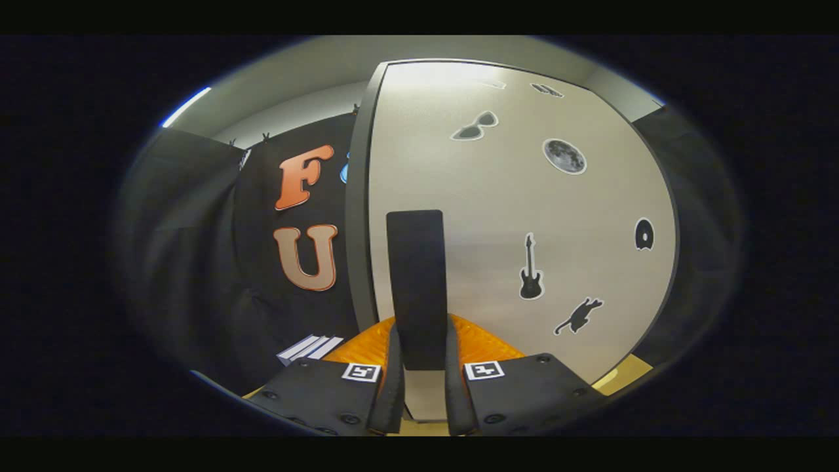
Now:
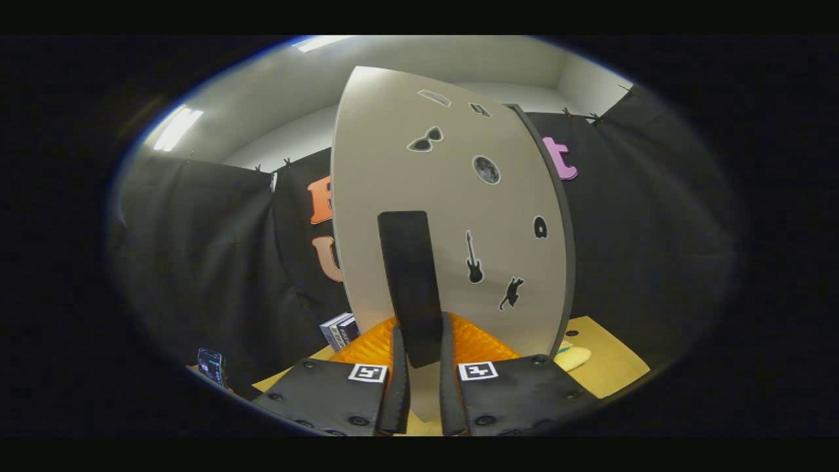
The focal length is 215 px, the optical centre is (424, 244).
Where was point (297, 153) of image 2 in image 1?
[280, 127]
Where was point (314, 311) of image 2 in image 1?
[275, 320]
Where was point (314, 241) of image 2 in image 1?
[277, 233]
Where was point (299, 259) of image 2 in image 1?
[258, 254]
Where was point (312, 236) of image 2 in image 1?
[275, 227]
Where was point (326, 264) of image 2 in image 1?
[288, 263]
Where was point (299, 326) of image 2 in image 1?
[256, 338]
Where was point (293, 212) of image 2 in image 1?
[258, 195]
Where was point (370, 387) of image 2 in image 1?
on the gripper
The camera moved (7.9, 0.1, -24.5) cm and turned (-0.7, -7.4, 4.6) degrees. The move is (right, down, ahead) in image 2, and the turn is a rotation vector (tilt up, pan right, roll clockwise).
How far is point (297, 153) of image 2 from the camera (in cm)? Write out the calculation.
In image 1: (280, 127)
Lens distortion: too large to triangulate
Depth ~ 136.1 cm
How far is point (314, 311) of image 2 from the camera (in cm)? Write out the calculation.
In image 1: (275, 320)
Lens distortion: too large to triangulate
Depth ~ 108.0 cm
